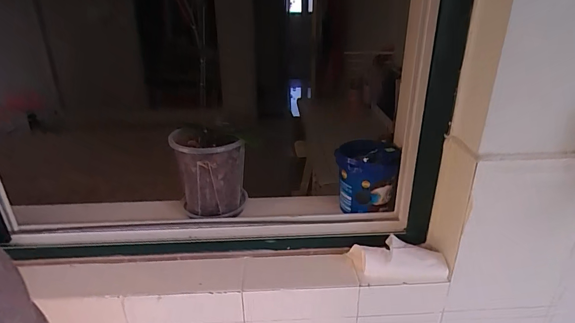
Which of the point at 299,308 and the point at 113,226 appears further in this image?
the point at 113,226

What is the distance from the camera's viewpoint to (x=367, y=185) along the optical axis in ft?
2.35

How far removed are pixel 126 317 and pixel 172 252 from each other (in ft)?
0.42

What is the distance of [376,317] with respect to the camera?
0.64 m

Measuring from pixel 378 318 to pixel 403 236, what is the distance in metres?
0.15

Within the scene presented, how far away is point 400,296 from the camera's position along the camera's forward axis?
62.2 centimetres

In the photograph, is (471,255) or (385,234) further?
(385,234)

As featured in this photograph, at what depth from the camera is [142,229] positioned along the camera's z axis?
0.70 m

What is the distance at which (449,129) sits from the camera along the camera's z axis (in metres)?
0.60

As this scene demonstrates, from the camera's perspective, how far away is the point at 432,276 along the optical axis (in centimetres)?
60.9

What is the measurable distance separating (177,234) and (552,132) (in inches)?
25.99

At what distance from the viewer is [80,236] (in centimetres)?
68.6

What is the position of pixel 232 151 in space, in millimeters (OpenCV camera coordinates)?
(-106, -20, 698)

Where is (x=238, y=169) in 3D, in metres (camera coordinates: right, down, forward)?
(-0.100, 0.016, 0.745)

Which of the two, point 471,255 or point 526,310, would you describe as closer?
point 471,255

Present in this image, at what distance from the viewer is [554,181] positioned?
0.56 meters

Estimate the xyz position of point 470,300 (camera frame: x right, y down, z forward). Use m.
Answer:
(0.319, 0.243, 0.629)

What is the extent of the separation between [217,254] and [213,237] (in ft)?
0.13

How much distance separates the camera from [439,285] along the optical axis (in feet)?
2.03

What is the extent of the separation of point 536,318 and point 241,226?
0.58 meters

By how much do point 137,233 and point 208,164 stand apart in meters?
0.19
